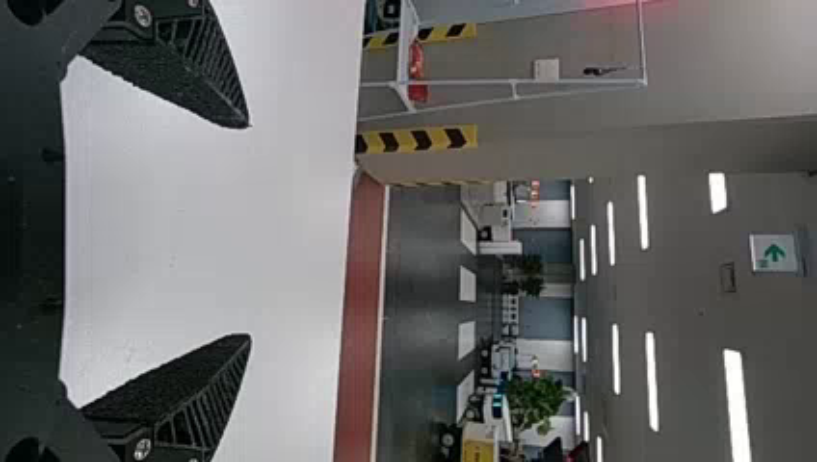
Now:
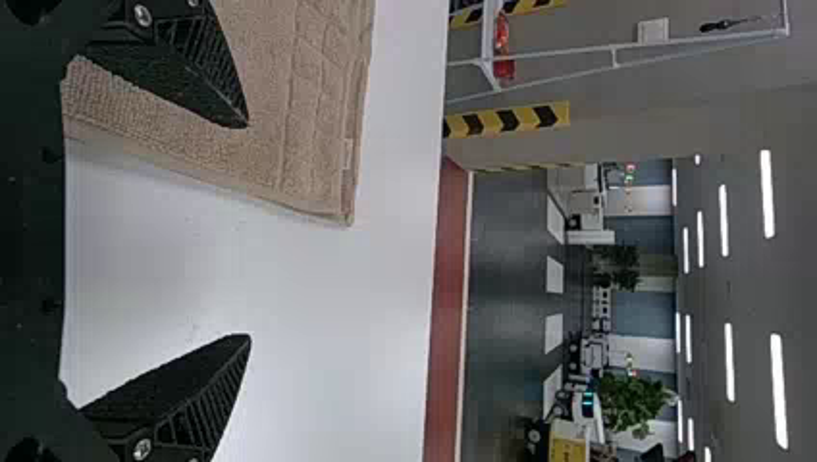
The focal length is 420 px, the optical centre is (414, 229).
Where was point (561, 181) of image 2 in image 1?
[473, 195]
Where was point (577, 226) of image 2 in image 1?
[488, 237]
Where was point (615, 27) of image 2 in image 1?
[516, 63]
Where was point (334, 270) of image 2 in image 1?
[253, 295]
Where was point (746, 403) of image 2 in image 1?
[627, 393]
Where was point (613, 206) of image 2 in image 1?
[520, 219]
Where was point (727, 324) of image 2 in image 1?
[614, 325]
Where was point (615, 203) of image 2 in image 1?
[522, 215]
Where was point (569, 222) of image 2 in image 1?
[481, 233]
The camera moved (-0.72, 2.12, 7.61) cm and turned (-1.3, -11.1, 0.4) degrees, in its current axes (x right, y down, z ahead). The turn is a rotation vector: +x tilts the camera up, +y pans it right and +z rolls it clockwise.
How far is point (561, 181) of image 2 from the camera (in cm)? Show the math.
Match in image 1: (473, 195)
Lens distortion: small
With the camera's turn undone = (473, 195) rotated by (1.3, 11.1, -0.4) degrees = (559, 183)
Shift in x = 559 - 561 = -2 px, too small to triangulate
Depth by eye ~ 684.6 cm
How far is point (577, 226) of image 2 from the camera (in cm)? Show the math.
Match in image 1: (488, 237)
Lens distortion: small
With the camera's turn undone = (488, 237) rotated by (1.3, 11.1, -0.4) degrees = (576, 227)
Shift in x = 576 - 577 = -1 px, too small to triangulate
Depth by eye ~ 897.2 cm
